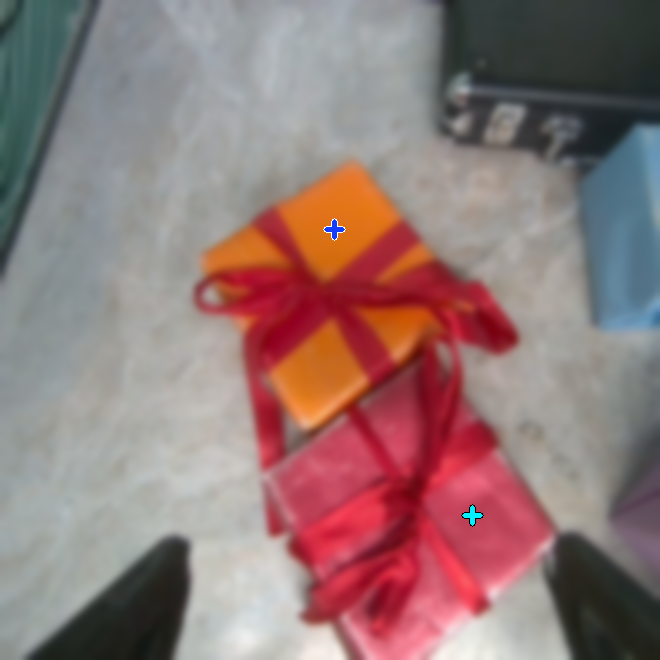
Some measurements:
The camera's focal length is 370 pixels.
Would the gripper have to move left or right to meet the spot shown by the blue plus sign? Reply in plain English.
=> Left, no doubt.
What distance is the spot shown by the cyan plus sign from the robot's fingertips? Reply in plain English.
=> I estimate 147 millimeters.
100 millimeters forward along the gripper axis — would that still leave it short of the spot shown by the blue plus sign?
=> yes
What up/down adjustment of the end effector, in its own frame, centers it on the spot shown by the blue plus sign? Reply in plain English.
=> You need 35 millimeters up.
